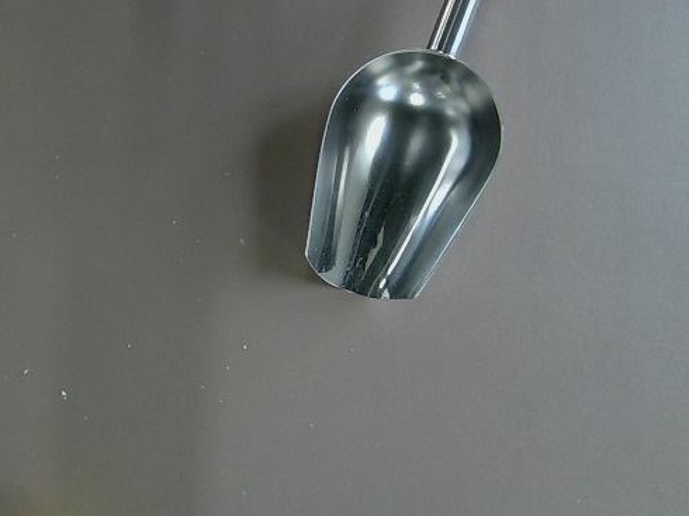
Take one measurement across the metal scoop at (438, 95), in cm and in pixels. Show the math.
Actual size ≈ 7.9 cm
Edge pixels: (366, 64), (499, 121)
Size in the image = √((499 − 366)² + (121 − 64)²) = 145 px
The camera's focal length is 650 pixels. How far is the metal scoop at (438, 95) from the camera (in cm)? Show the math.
Distance from the camera = focal length × actual size / size in the image = 650 × 7.9 / 145 = 35.4 cm
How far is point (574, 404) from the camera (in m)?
0.39
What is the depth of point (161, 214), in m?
0.40
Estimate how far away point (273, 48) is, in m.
0.40
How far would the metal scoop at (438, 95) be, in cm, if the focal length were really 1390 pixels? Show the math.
Distance from the camera = focal length × actual size / size in the image = 1390 × 7.9 / 145 = 75.7 cm
